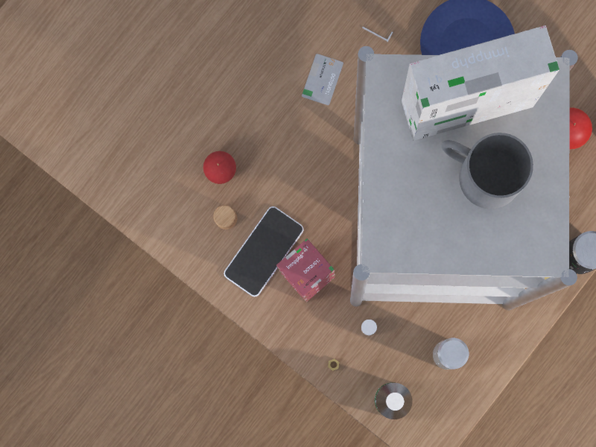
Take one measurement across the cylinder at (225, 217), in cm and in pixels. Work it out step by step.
Physical span: about 4.2 cm
Opposite edges: (217, 209), (233, 225)
Span in pixels = sqrt((233 - 217)^2 + (225 - 209)^2) = 23 px
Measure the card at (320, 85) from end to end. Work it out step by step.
Physical span: about 8.5 cm
Opposite edges: (315, 101), (329, 58)
Span in pixels = sqrt((329 - 315)^2 + (101 - 58)^2) = 45 px
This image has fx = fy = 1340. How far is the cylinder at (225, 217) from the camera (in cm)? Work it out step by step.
Distance = focal length * physical span / span in pixels = 1340 * 4.2 / 23 = 244.7 cm
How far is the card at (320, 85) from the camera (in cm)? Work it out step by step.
Distance = focal length * physical span / span in pixels = 1340 * 8.5 / 45 = 253.1 cm
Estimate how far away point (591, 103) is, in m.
2.46
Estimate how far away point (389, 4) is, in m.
2.49
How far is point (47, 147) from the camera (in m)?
2.48
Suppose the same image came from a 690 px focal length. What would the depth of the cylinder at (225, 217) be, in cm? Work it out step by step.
Distance = focal length * physical span / span in pixels = 690 * 4.2 / 23 = 126.0 cm
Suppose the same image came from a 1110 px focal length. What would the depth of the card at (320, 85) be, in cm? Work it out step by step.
Distance = focal length * physical span / span in pixels = 1110 * 8.5 / 45 = 209.7 cm
